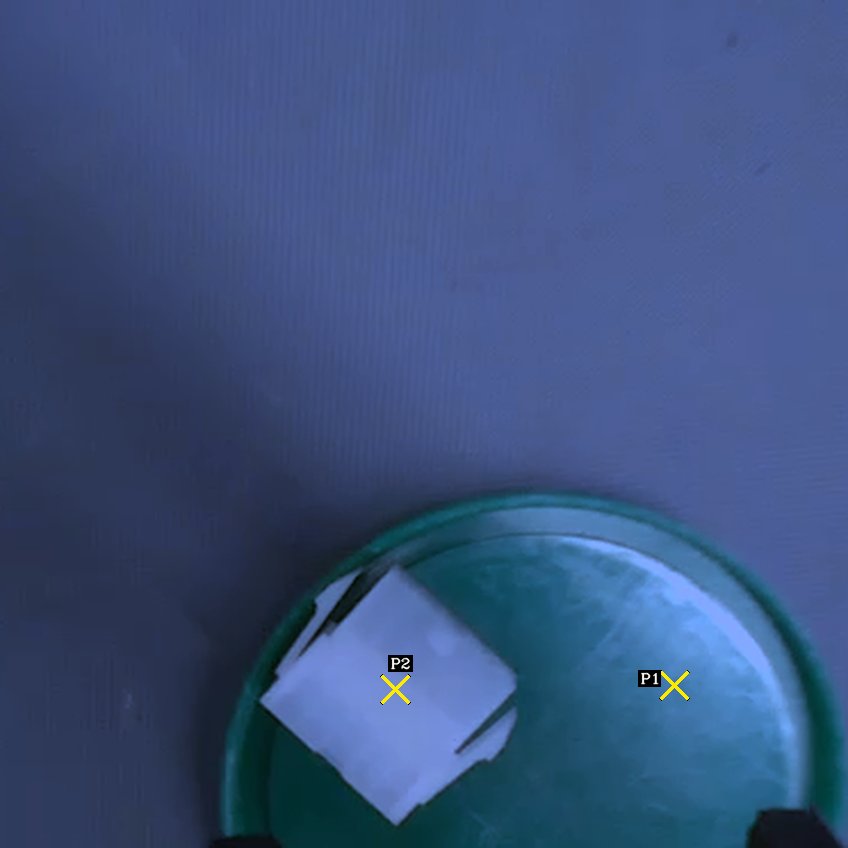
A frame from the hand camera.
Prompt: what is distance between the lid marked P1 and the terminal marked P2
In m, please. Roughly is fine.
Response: 0.04 m

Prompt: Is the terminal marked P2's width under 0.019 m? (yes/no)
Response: no

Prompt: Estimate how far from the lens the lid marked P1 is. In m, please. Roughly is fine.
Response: 0.20 m

